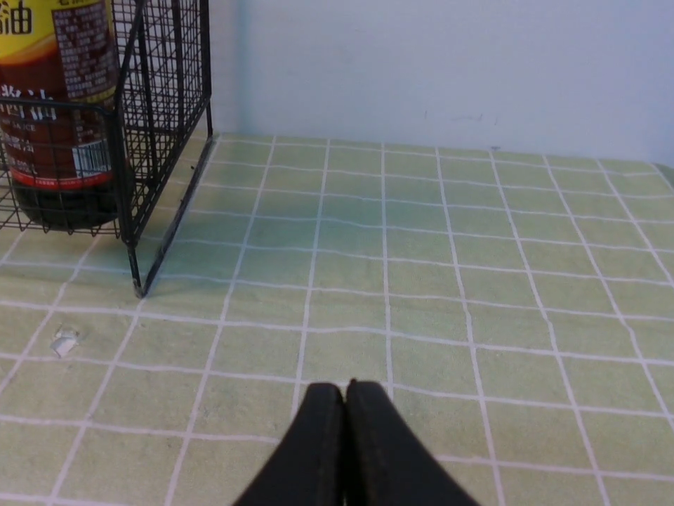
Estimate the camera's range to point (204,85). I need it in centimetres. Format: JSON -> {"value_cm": 55.5}
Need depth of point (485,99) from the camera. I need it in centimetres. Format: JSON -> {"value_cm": 59.2}
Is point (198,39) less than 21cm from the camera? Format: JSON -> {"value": false}
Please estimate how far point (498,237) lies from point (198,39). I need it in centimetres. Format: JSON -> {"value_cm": 29.2}
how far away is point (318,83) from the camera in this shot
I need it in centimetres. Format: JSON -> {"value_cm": 58.6}
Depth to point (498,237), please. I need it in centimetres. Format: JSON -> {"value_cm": 49.8}
